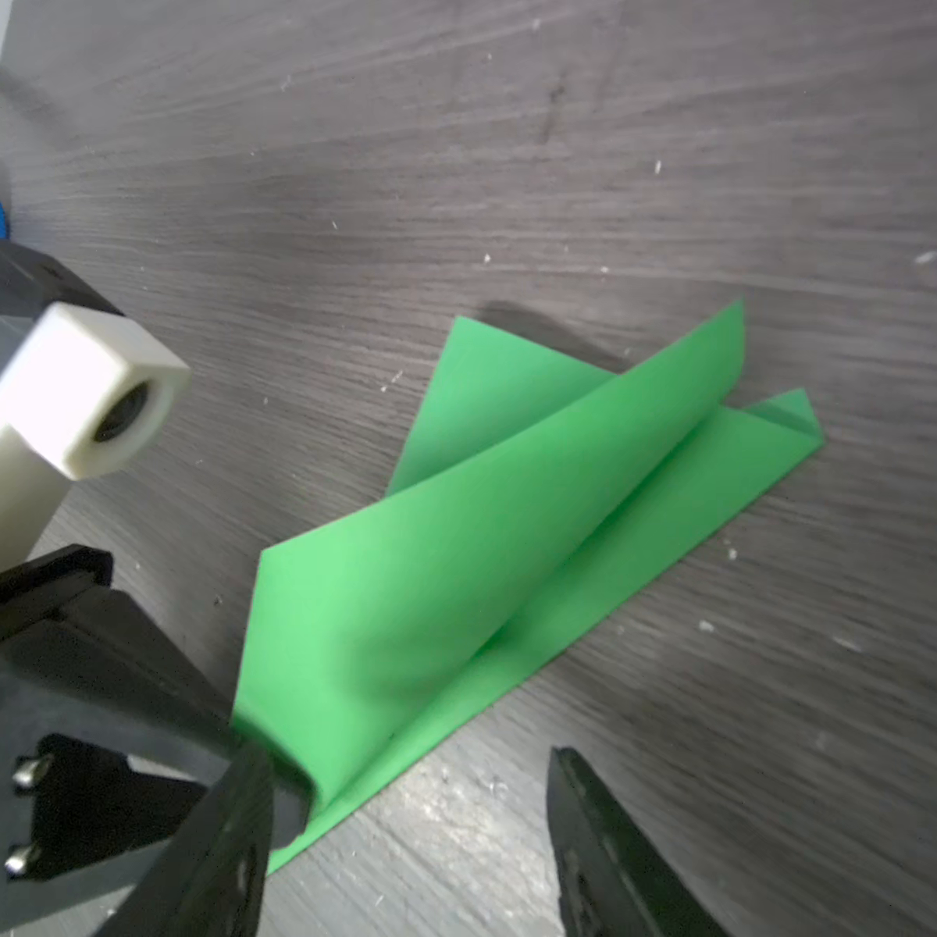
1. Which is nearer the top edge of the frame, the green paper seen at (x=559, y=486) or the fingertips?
The green paper seen at (x=559, y=486).
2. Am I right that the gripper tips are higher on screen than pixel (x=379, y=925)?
Yes.
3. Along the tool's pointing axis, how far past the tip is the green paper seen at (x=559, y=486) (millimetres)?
28 millimetres.
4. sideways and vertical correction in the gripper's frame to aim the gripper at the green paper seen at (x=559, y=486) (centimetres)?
3.0 centimetres to the right and 3.9 centimetres up.
